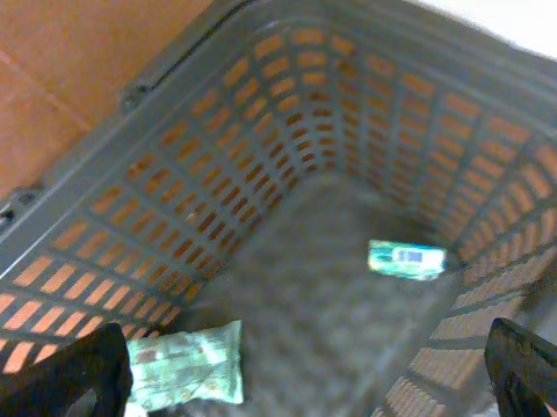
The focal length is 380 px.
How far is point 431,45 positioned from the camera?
23.5 centimetres

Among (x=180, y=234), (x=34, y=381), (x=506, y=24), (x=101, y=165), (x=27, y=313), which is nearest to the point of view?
(x=34, y=381)

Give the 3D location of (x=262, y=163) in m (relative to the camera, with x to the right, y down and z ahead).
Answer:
(-0.016, -0.048, 0.409)

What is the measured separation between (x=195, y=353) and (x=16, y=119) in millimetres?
286

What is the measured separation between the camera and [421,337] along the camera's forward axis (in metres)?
0.384

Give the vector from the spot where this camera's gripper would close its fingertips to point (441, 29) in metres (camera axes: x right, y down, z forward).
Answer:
(0.096, -0.148, 0.135)

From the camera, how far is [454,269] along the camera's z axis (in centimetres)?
39.5

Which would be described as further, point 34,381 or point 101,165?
point 101,165

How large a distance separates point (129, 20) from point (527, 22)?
44.0cm

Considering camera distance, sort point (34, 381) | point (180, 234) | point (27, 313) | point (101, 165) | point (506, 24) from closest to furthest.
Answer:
point (34, 381), point (101, 165), point (27, 313), point (180, 234), point (506, 24)

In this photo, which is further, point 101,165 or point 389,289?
point 389,289

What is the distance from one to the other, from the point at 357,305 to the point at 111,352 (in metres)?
0.356

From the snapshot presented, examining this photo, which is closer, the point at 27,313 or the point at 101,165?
the point at 101,165

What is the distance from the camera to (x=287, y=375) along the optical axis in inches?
16.04

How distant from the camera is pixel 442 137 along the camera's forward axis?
11.35 inches

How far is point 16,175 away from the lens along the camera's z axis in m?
0.379

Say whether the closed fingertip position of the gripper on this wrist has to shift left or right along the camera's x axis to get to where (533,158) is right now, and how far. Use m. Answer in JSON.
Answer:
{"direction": "right", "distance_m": 0.160}

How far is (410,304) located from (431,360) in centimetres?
10.3

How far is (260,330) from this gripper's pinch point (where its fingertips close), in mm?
356

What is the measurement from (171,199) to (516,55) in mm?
285

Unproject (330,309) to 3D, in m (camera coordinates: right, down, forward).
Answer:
(0.059, 0.115, 0.422)

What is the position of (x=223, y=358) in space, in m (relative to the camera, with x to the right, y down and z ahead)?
(-0.059, 0.163, 0.414)

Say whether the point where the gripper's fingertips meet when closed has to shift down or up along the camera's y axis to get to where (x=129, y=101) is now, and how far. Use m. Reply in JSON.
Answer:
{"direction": "up", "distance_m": 0.111}

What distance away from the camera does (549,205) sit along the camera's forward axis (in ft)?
0.747

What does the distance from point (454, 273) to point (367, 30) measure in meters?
0.270

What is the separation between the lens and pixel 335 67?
1.047 ft

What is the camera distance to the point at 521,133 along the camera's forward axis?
9.03 inches
